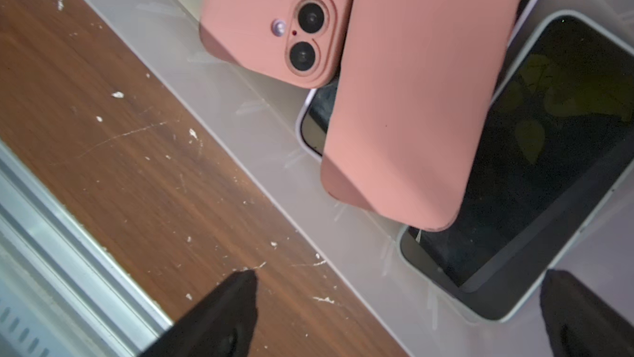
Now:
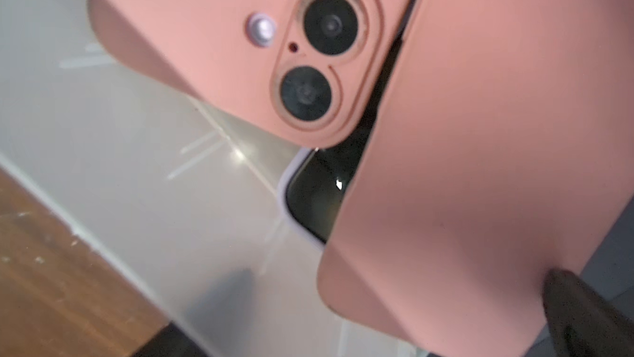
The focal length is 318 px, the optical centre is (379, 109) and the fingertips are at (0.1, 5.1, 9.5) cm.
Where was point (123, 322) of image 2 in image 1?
[216, 202]
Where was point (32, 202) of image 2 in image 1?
[169, 114]
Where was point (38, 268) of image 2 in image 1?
[166, 163]
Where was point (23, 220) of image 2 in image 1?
[162, 127]
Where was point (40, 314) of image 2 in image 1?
[164, 201]
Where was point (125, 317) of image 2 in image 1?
[217, 198]
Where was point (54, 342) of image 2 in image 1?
[170, 223]
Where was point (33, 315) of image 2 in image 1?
[160, 201]
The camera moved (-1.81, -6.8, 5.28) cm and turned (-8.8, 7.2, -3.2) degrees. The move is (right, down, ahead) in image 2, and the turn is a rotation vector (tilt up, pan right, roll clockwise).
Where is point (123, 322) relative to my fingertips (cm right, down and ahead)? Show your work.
Same point in image 1: (216, 202)
Lens distortion: small
With the camera's turn undone = (216, 202) rotated by (8.8, -7.2, 3.2) degrees = (164, 145)
Parallax in y = 145 - 322 = -177 px
Pixels from centre = 145 - 109 = 36 px
Depth = (focal length * move down - pixels from centre * move ahead) / parallax = (318 * (-6.8) - 36 * 5.28) / (-177) = (-2162.4 - 190.08) / (-177) = -2352.48 / (-177) = 13.3 cm
Right of the camera ≈ -10.8 cm
Down from the camera ≈ 8.3 cm
From the fingertips = (right, down, depth) - fingertips = (-10.8, 8.3, 13.3) - (0.1, 5.1, 9.5) = (-10.9, 3.2, 3.8) cm
Would the fingertips close on that exact spot? no
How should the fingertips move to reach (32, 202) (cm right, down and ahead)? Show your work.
Same point in image 1: (169, 114)
Lens distortion: small
With the camera's turn undone = (169, 114) rotated by (8.8, -7.2, 3.2) degrees = (104, 48)
Parallax in y = 48 - 202 = -154 px
Pixels from centre = 48 - 109 = -61 px
Depth = (focal length * move down - pixels from centre * move ahead) / parallax = (318 * (-6.8) - (-61) * 5.28) / (-154) = (-2162.4 - (-322.08)) / (-154) = -1840.32 / (-154) = 12.0 cm
Right of the camera ≈ -13.2 cm
Down from the camera ≈ 3.2 cm
From the fingertips = (right, down, depth) - fingertips = (-13.2, 3.2, 12.0) - (0.1, 5.1, 9.5) = (-13.3, -1.9, 2.5) cm
Would the fingertips close on that exact spot? no
